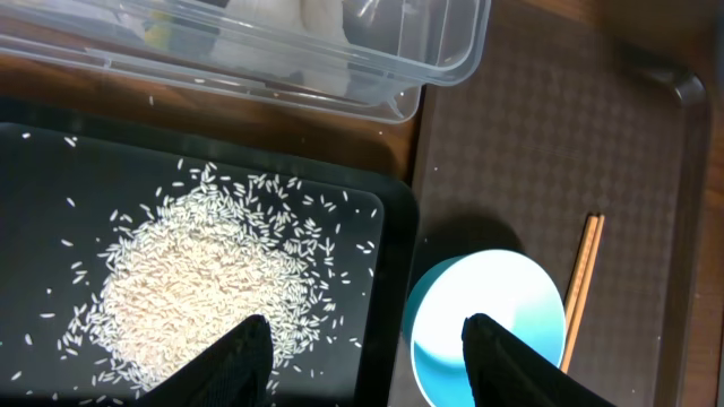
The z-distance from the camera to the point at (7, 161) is 21.0 cm.
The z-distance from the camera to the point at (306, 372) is 25.8 cm.
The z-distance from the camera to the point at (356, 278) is 26.9 cm.
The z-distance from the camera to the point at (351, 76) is 24.2 cm.
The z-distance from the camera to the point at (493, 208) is 30.0 cm.
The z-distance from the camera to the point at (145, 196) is 22.9 cm.
